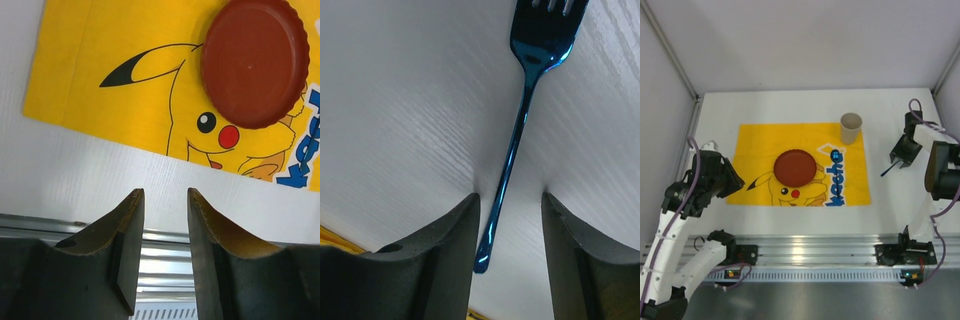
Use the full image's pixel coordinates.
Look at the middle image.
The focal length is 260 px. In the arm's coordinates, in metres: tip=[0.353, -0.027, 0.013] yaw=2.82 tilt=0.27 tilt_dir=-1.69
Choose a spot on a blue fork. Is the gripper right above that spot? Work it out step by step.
Blue fork: pixel (523, 113)
Going straight down, the gripper lands at: (510, 196)
Gap right in the picture ≈ 0.006 m
Gap up in the picture ≈ 0.054 m
Picture right, in the arm's axes = (cos(yaw), sin(yaw)) = (cos(2.82), sin(2.82)) = (-0.949, 0.316)
Picture up, in the arm's axes = (-sin(yaw), cos(yaw)) = (-0.316, -0.949)
Move = gap right * picture right + gap up * picture up = 0.006 * (-0.949, 0.316) + 0.054 * (-0.316, -0.949) = (-0.023, -0.049) m
Goal = tip + move = (0.353, -0.027) + (-0.023, -0.049) = (0.330, -0.076) m
Distance to move = sqrt((-0.023)^2 + (-0.049)^2) = 0.054 m
Lined up (within 0.02 m)? 0.054 >= 0.02, so no
